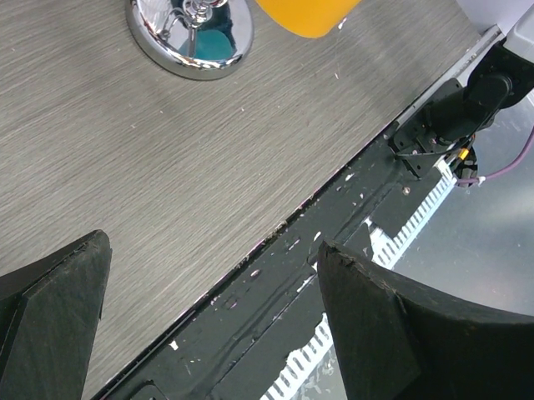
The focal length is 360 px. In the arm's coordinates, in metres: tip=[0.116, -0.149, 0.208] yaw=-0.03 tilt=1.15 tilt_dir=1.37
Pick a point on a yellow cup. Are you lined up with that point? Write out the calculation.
Yellow cup: at (307, 17)
Going straight down, the gripper lands at: (138, 271)
Gap right in the image ≈ 0.062 m
Gap up in the image ≈ 0.141 m
Image right, in the arm's axes = (cos(yaw), sin(yaw)) = (cos(-0.03), sin(-0.03)) = (1.000, -0.030)
Image up, in the arm's axes = (-sin(yaw), cos(yaw)) = (0.030, 1.000)
Move = gap right × image right + gap up × image up = 0.062 × (1.000, -0.030) + 0.141 × (0.030, 1.000) = (0.066, 0.139) m
Target = tip + move = (0.116, -0.149) + (0.066, 0.139) = (0.182, -0.010) m
Distance to move = √(0.066² + 0.139²) = 0.154 m
Lined up (within 0.02 m)? 0.154 ≥ 0.02, so no
